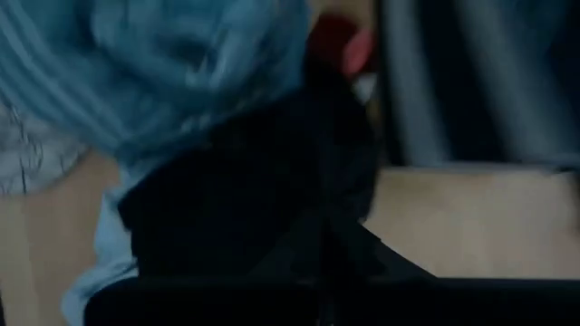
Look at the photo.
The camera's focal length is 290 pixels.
### Which is closer to the camera if you compare the spot at pixel column 545, row 254 and the spot at pixel column 221, row 15?
A) the spot at pixel column 545, row 254 B) the spot at pixel column 221, row 15
B

### Estimate depth: the spot at pixel column 23, row 223.
A) 221 mm B) 448 mm C) 315 mm D) 639 mm
C

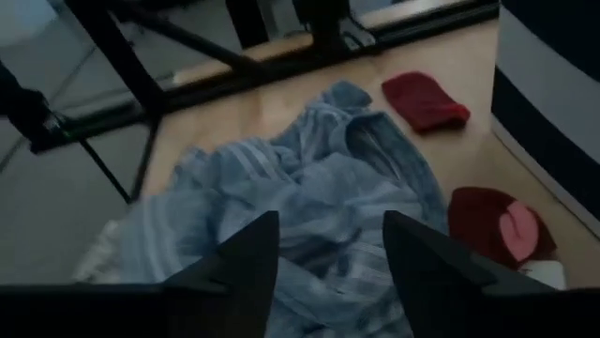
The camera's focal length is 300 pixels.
### Which is closer to the camera if you compare the spot at pixel column 309, row 314 and the spot at pixel column 199, row 76?
A) the spot at pixel column 199, row 76 B) the spot at pixel column 309, row 314
B

### Estimate depth: the spot at pixel column 160, row 20.
A) 824 mm B) 318 mm C) 198 mm D) 512 mm
D

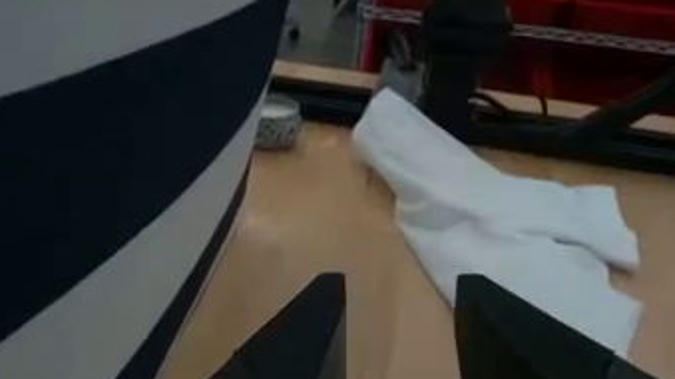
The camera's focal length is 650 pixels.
### Which is closer to the camera if you compare the spot at pixel column 251, row 254 and the spot at pixel column 349, row 106?
A) the spot at pixel column 251, row 254 B) the spot at pixel column 349, row 106
A

### Estimate depth: the spot at pixel column 154, row 224.
A) 373 mm B) 219 mm
B

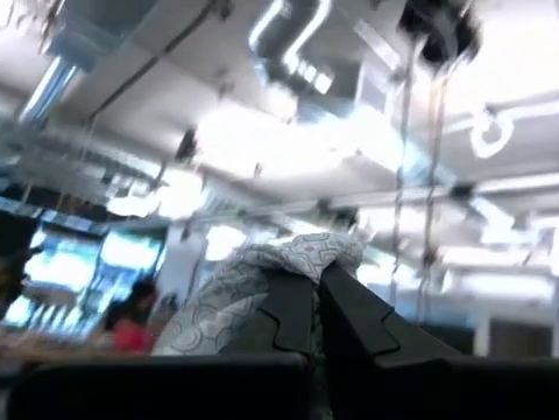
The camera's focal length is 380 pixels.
### Which is closer to the camera if you compare the spot at pixel column 35, row 148 and the spot at pixel column 536, row 130?
A) the spot at pixel column 35, row 148 B) the spot at pixel column 536, row 130
B

### Estimate depth: the spot at pixel column 142, row 77.
A) 6571 mm B) 3028 mm C) 30940 mm D) 14259 mm
B

